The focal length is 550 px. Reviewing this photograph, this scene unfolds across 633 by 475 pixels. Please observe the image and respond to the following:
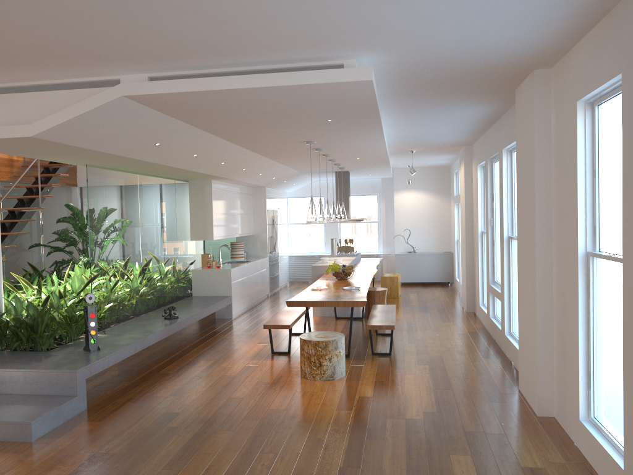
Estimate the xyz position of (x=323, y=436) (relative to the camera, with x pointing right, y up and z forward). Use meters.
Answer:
(0.05, -1.47, 4.03)

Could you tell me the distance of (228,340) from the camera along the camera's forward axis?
7.33 m

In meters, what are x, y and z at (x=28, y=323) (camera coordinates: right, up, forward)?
(-2.83, -0.84, 5.39)

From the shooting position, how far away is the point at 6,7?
276cm

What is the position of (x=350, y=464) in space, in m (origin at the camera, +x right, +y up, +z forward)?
(0.22, -1.48, 3.57)

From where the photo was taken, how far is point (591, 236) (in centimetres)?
363

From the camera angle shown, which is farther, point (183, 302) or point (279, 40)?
point (183, 302)

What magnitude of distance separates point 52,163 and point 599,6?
26.0 feet

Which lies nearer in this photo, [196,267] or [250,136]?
[250,136]

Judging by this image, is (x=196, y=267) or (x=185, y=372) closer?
(x=185, y=372)

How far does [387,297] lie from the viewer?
35.0 ft

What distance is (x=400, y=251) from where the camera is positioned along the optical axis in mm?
12993

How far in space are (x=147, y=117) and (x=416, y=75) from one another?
7.36 ft

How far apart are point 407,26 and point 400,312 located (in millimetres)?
6451

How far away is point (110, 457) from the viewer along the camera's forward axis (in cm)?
376

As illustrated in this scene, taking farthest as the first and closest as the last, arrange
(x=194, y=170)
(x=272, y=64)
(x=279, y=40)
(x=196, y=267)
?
(x=196, y=267)
(x=194, y=170)
(x=272, y=64)
(x=279, y=40)

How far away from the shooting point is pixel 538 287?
4.29 metres

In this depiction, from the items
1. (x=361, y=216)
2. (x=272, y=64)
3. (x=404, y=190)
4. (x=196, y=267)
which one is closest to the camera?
(x=272, y=64)

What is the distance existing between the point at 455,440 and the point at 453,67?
2.72 metres

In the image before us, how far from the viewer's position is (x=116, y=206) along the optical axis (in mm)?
6688

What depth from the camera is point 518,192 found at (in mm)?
4852

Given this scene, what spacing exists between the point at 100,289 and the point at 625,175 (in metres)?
5.42

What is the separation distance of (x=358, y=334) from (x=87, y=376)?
12.3 ft
